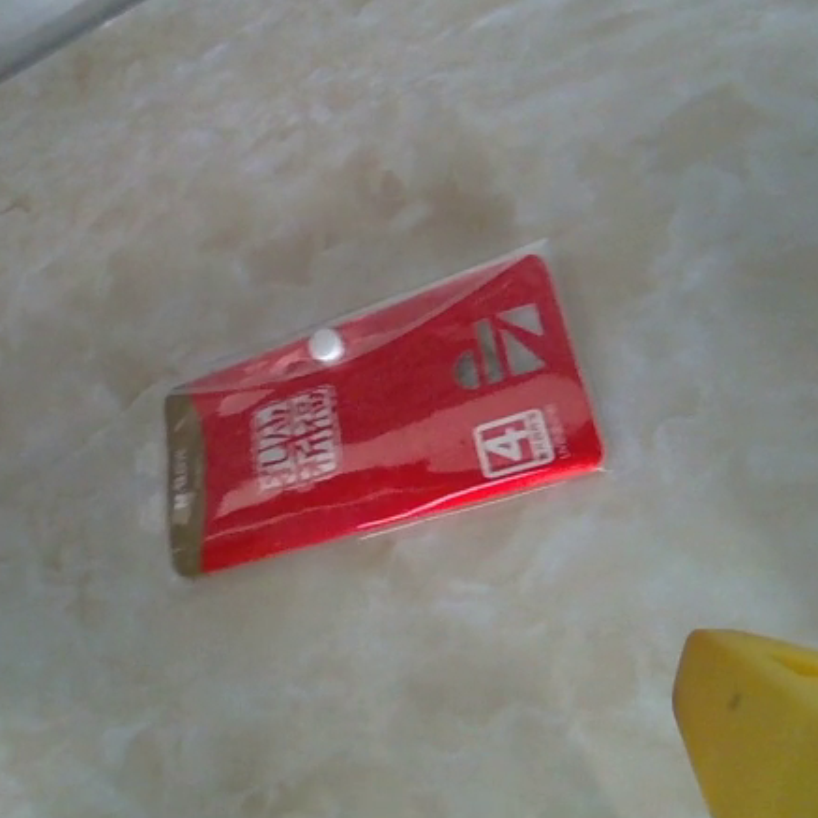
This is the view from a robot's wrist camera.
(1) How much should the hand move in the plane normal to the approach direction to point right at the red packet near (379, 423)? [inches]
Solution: right: 0.9 inches; down: 2.0 inches
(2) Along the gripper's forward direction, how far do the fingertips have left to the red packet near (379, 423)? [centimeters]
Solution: 15.7 centimeters
